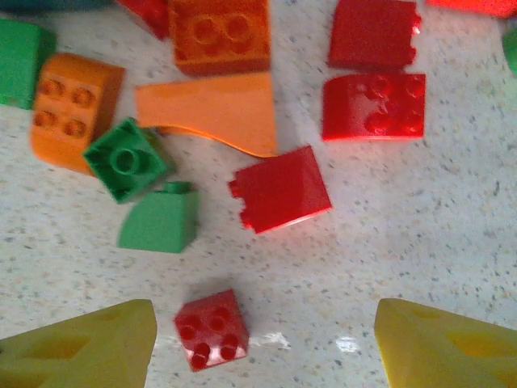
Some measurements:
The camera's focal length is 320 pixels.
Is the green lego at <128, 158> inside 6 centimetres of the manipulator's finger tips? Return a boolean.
false
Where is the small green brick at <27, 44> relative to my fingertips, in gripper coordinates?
left 12.1 centimetres / up 7.1 centimetres / forward 11.0 centimetres
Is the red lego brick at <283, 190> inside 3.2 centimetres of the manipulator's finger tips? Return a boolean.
false
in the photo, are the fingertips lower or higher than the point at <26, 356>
higher
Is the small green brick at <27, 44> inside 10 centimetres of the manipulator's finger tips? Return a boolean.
false
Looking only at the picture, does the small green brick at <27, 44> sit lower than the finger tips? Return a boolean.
false
